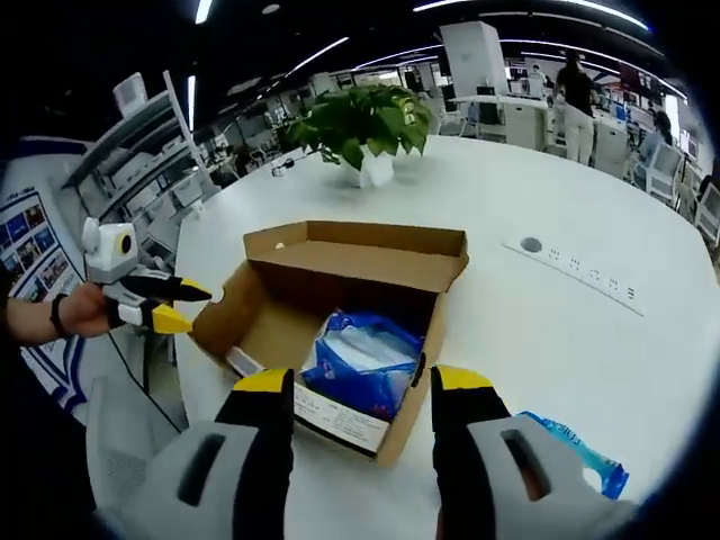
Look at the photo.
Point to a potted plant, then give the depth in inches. <368, 123>, 18.7 inches
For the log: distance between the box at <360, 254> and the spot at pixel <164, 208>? 87.3 inches
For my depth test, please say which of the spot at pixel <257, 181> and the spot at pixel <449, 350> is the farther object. the spot at pixel <257, 181>
